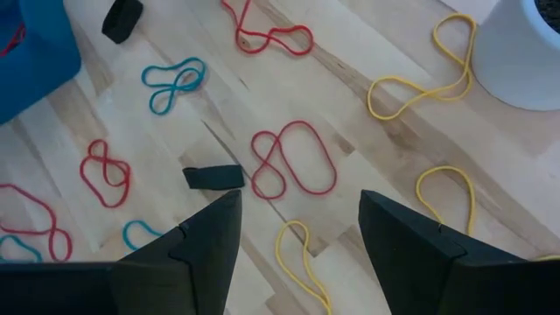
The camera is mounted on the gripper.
Query: How far does the white plant pot at (516, 55) sit to either side of the jaws? A rough figure will do. Use a full sentence.
Result: The left/right displacement of the white plant pot at (516, 55) relative to the tool tip is 14 centimetres right.
Query: So how far away from us is the white plant pot at (516, 55) in this picture? A rough figure will do. Use a full sentence.
Result: The depth of the white plant pot at (516, 55) is 18 centimetres.
Query: In the camera on the hand, the white plant pot at (516, 55) is how much up or down from the gripper center line? A rough figure will do. Use a full sentence.
Result: In the gripper's own frame, the white plant pot at (516, 55)'s up/down displacement from the approach line is 5 centimetres up.
